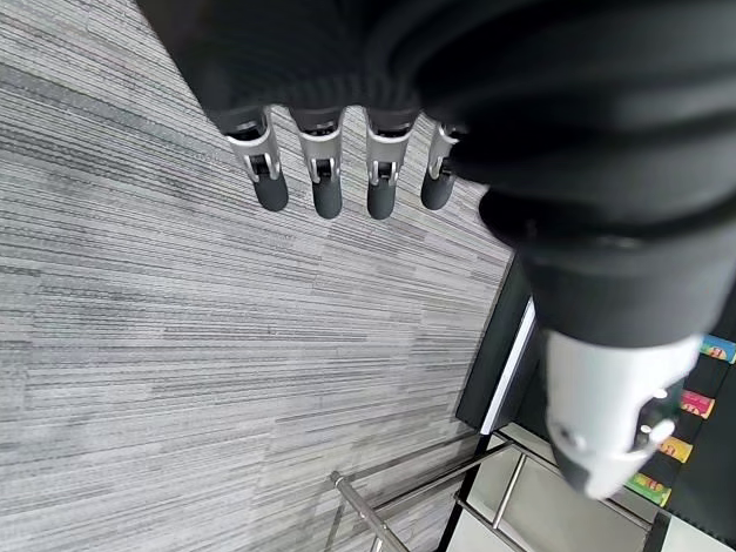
<question>Hey, which is nearer the camera, pixel (202, 28) or pixel (288, 176)?</question>
<answer>Pixel (202, 28)</answer>
<question>If I'm looking through this camera, how far away is pixel (195, 469)?</question>
<answer>30.0in</answer>
<question>Where along the depth axis is pixel (414, 316), counting from the camera?</question>
<answer>43.6in</answer>
<question>I'm wondering how far pixel (202, 28) is from pixel (195, 469).</question>
<answer>35.2in</answer>
<question>Quick check: how far is pixel (358, 341) from pixel (343, 345)?</question>
<answer>2.0in</answer>
<question>Estimate the distance from the camera to pixel (343, 345).</question>
<answer>36.9in</answer>
<question>how far is it pixel (288, 176) to pixel (414, 316)</question>
<answer>23.2in</answer>
<question>Is pixel (358, 341) less than 60in from the camera? Yes or no?</question>
<answer>Yes</answer>
